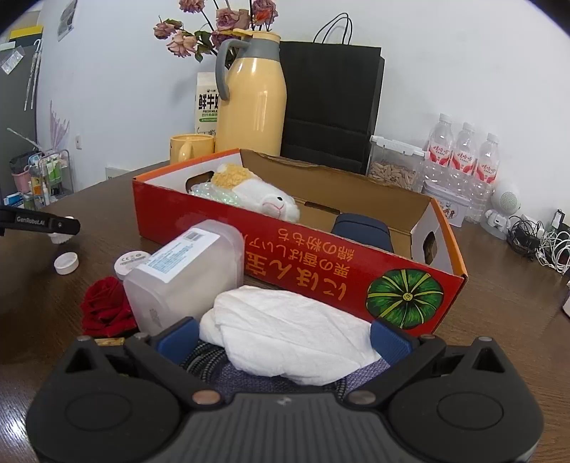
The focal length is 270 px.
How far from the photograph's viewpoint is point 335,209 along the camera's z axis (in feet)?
1.36

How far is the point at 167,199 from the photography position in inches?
9.27

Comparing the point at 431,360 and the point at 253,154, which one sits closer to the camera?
the point at 431,360

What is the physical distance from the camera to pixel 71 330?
158 mm

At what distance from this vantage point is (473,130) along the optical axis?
0.45 m

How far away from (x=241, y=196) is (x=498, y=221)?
0.61 m

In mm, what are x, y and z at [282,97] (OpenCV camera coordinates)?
(-5, -318, 460)

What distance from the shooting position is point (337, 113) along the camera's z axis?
507 mm

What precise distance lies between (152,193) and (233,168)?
0.347ft

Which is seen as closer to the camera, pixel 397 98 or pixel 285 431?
pixel 285 431

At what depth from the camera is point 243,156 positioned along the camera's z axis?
0.43 m

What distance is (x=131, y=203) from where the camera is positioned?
368 millimetres

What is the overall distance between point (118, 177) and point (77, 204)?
14.8 centimetres

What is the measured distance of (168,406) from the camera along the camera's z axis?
0.161 feet

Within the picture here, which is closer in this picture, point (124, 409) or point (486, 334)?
point (124, 409)

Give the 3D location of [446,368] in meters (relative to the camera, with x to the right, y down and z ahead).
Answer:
(0.057, 0.039, 0.075)

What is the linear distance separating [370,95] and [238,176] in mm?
365
